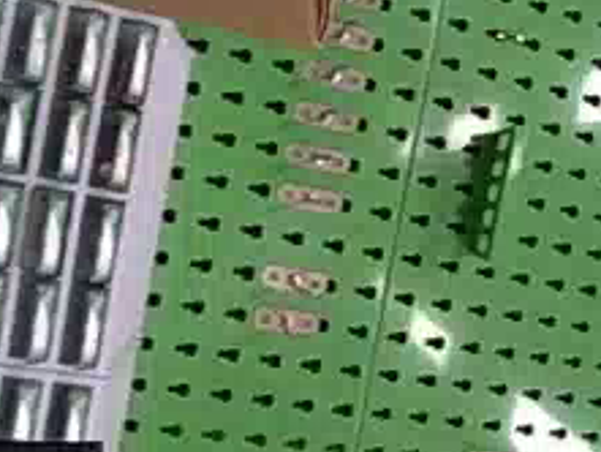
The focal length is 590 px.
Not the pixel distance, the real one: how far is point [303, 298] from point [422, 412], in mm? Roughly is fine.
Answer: 217 millimetres
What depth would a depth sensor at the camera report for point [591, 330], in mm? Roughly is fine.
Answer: 733 millimetres
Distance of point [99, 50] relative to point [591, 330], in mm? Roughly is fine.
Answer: 659 millimetres
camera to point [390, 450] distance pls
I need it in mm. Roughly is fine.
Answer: 734 millimetres
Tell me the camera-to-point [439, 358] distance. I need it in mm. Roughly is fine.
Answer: 728 millimetres
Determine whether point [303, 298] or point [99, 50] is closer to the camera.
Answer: point [99, 50]
